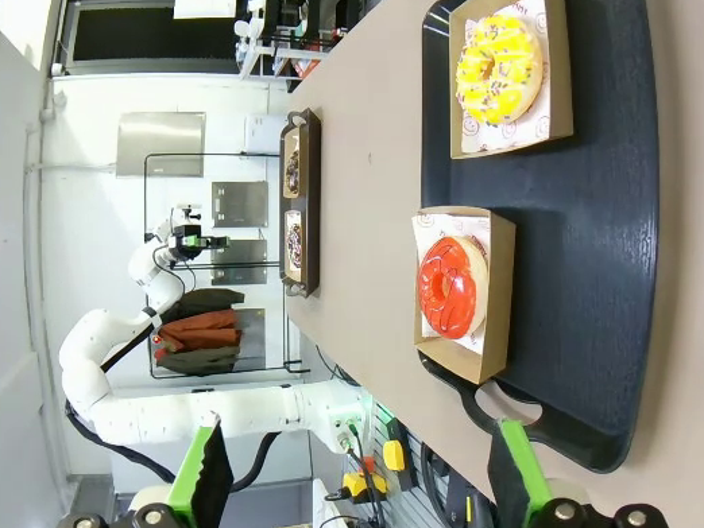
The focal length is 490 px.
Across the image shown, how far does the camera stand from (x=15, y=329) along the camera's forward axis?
3.126 meters

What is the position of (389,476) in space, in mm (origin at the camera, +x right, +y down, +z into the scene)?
(82, 463, 999)

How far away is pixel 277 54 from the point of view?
10.097ft

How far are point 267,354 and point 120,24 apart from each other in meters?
3.498

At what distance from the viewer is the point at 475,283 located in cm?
40.5

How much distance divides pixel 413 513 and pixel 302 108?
3.001ft

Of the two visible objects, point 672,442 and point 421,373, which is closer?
point 672,442

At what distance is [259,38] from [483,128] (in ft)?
9.737

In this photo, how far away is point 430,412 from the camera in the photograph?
21.74 inches

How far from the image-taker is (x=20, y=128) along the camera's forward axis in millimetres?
3195

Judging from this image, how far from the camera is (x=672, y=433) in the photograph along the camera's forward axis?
24.6cm

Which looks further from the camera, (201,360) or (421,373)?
(201,360)

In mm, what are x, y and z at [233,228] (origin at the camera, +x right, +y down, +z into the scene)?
(-1061, -329, 4324)

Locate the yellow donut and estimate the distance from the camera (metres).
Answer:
[501,68], 0.355 metres

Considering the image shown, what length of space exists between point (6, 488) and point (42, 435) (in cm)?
99.2

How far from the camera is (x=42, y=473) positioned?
3.233 metres

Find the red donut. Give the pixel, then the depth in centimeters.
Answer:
(452,287), 43.6 centimeters

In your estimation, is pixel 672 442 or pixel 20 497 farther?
pixel 20 497

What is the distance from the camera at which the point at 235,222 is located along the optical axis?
4.325 m
